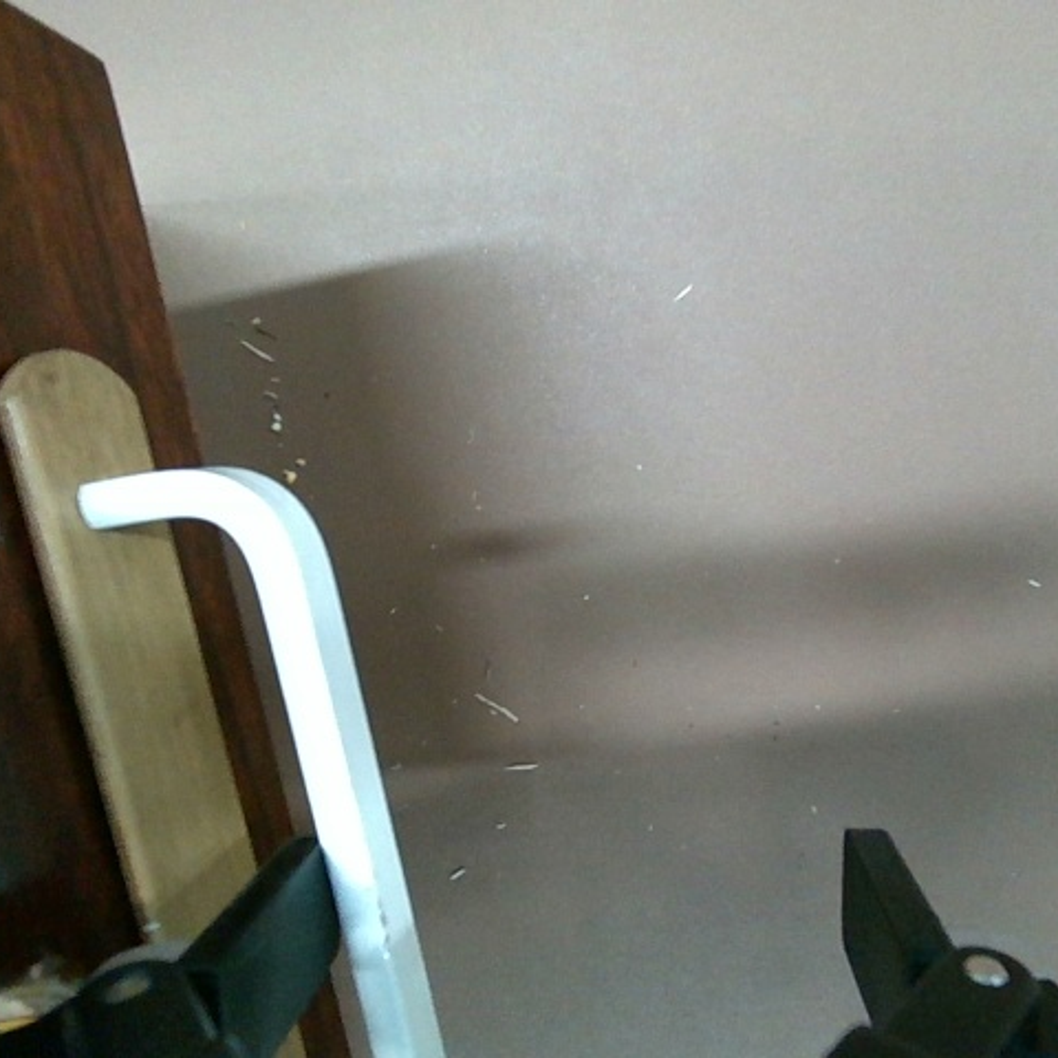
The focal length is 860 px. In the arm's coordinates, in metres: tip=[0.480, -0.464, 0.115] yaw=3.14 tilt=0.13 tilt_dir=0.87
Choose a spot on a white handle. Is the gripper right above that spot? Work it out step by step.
White handle: pixel (322, 730)
Going straight down, the gripper lands at: (648, 655)
Error right in the image ~ -0.040 m
Error up in the image ~ 0.035 m (as if seen from straight overhead; perspective puts the point's pixel below the landing spot)
Image right, in the arm's axes = (cos(yaw), sin(yaw)) = (cos(3.14), sin(3.14)) = (-1.000, 0.002)
Image up, in the arm's axes = (-sin(yaw), cos(yaw)) = (-0.002, -1.000)
Move = error right * image right + error up * image up = -0.040 * (-1.000, 0.002) + 0.035 * (-0.002, -1.000) = (0.040, -0.035) m
Target = tip + move = (0.480, -0.464) + (0.040, -0.035) = (0.520, -0.499) m
Length of the move = sqrt(0.040**2 + (-0.035)**2) = 0.053 m
Lined up (within 0.02 m)? 0.053 >= 0.02, so no
